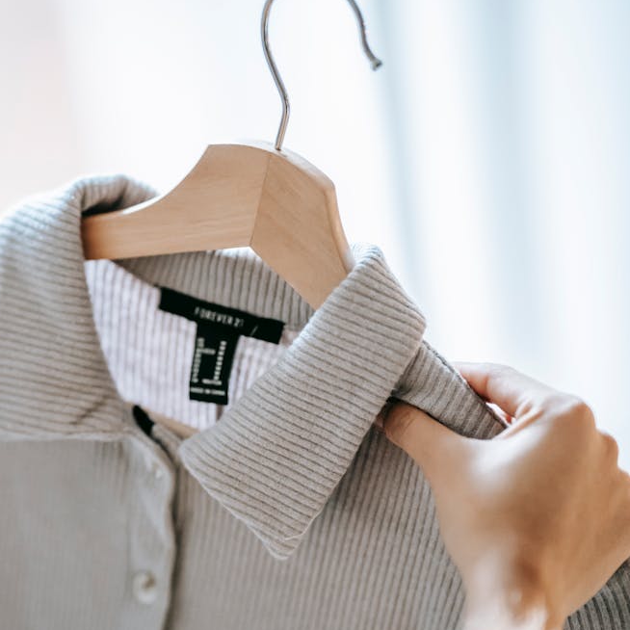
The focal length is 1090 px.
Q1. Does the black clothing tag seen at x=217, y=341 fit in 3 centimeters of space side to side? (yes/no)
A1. No

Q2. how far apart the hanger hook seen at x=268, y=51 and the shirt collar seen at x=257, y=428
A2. 15.0 centimeters

